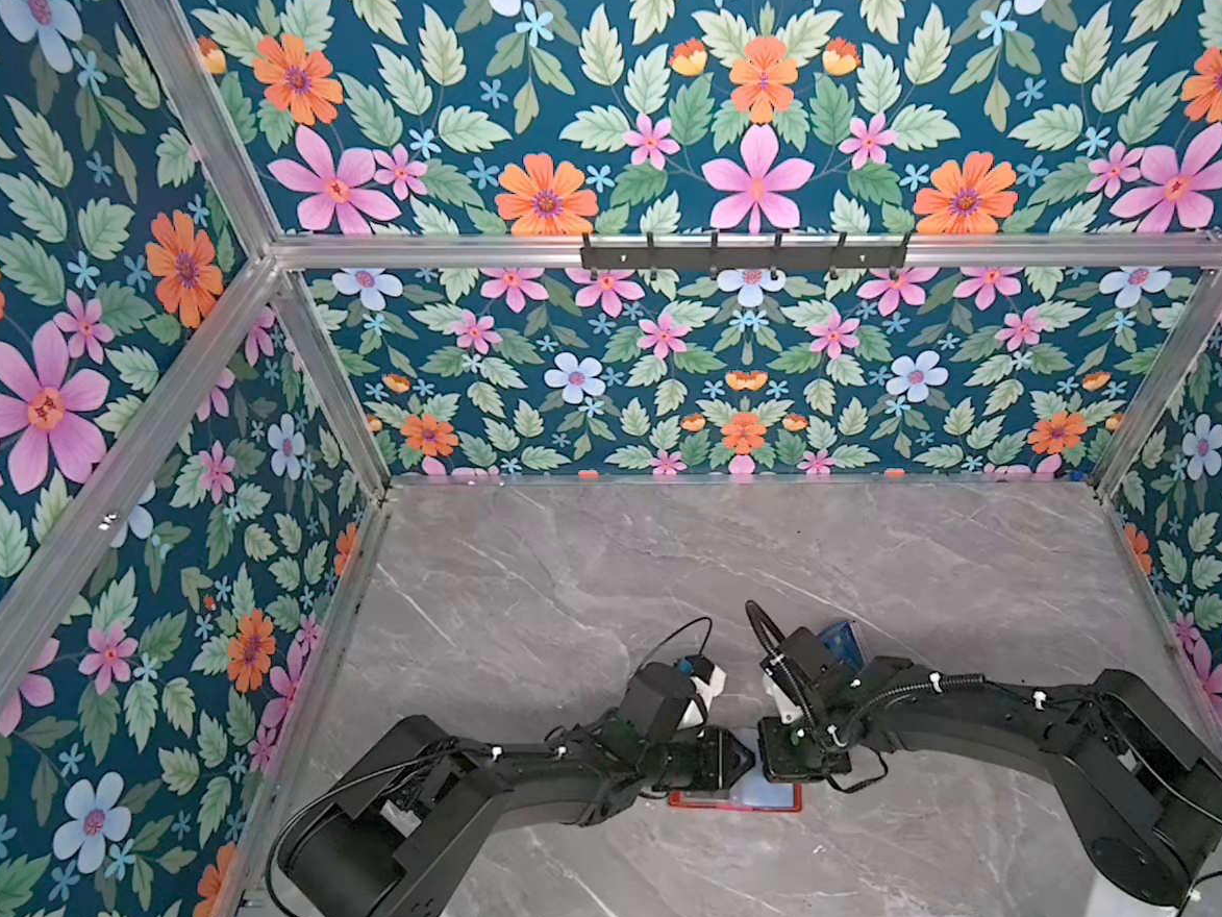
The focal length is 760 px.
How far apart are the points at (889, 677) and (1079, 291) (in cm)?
64.6
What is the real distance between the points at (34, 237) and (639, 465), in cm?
77.4
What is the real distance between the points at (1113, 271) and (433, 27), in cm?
84.7
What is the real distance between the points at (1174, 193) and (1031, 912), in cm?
84.6
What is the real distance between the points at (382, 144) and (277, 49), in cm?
12.2
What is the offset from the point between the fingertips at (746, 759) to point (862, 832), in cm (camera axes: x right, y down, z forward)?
13.2, 7.8, -2.5
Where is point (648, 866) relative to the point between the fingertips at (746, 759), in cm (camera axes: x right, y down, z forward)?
-11.3, 11.0, -4.1
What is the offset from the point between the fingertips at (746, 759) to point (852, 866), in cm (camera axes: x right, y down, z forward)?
11.8, 10.9, -4.4
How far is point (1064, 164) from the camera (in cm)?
87.9
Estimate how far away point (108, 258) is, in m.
0.73
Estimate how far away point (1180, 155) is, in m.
0.87
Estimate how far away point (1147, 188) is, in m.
0.90
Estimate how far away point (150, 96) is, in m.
0.78
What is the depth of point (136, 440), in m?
0.73
